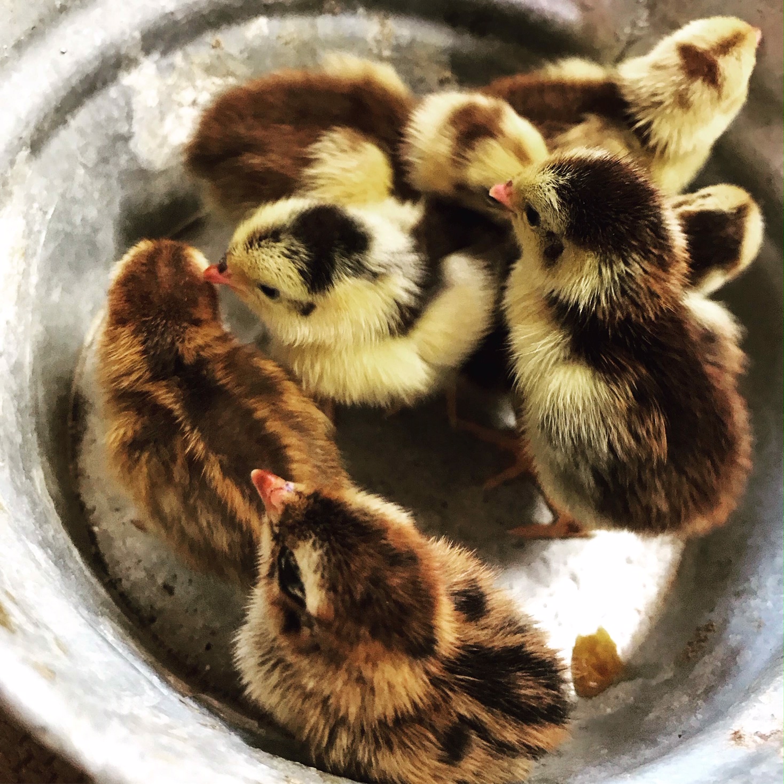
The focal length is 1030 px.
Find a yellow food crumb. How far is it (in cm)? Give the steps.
Location: (594, 663)
Opposite edges: (589, 696), (601, 626)
Size in pixels = √((601 - 589)² + (696 - 626)²) = 71 px
True size ≈ 1.5 cm
Distance = focal length · true size / size in pixels = 1030 · 1.5 / 71 = 21.8 cm
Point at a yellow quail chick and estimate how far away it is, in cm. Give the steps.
Location: (620, 354)
Opposite edges: (567, 154), (670, 530)
Size in pixels = √((670 - 567)² + (530 - 154)²) = 390 px
True size ≈ 6.8 cm
Distance = focal length · true size / size in pixels = 1030 · 6.8 / 390 = 18.0 cm
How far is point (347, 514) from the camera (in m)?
0.161
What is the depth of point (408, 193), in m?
0.215
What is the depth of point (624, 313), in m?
0.179
